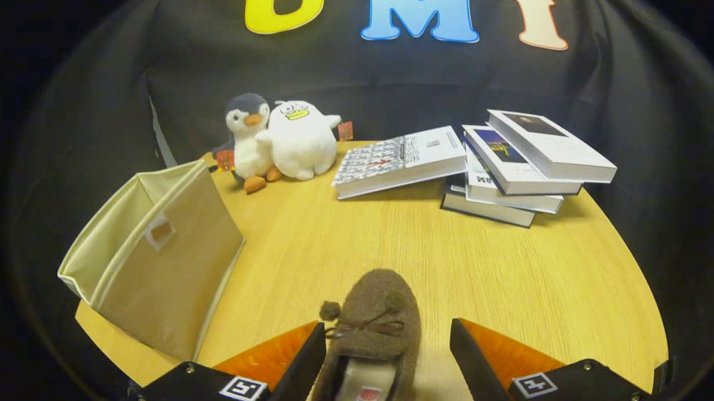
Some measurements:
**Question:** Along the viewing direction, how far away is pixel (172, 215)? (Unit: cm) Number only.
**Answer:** 24.4

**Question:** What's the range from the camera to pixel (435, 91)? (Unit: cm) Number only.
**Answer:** 69.1

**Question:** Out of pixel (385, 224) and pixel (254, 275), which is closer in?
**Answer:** pixel (254, 275)

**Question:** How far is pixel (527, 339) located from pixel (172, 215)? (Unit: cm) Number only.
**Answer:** 43.7

